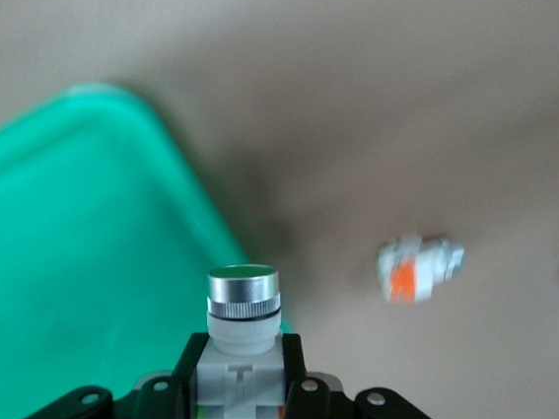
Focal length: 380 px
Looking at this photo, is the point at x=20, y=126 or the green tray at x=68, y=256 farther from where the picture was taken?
The green tray at x=68, y=256
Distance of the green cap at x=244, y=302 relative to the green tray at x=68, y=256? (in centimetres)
~20.7 cm
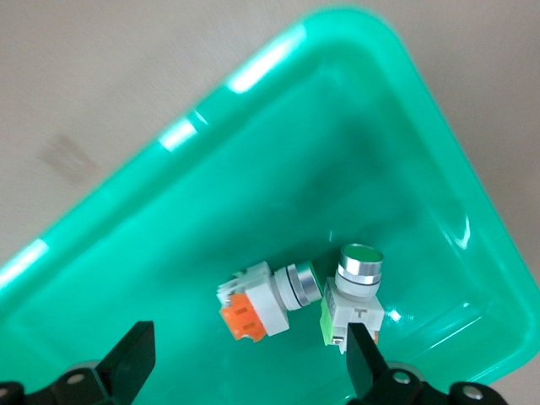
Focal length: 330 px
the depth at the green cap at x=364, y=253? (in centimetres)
~20.7 cm
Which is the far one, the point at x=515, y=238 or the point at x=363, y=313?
The point at x=515, y=238
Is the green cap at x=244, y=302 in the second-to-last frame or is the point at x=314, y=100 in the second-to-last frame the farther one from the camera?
The point at x=314, y=100 in the second-to-last frame
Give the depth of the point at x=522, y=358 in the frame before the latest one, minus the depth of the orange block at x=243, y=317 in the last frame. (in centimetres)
21.4 cm
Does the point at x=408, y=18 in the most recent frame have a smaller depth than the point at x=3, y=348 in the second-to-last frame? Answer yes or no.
Yes
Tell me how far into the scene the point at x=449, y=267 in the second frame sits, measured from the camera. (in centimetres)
~23.0 cm
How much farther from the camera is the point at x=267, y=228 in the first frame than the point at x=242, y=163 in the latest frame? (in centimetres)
9.7 cm
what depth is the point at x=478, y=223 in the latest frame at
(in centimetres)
~19.1 cm
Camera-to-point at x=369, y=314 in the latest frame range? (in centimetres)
~19.7 cm
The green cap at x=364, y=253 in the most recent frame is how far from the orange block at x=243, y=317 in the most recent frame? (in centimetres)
~8.6 cm
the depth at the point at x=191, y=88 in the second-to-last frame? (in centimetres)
~24.2 cm
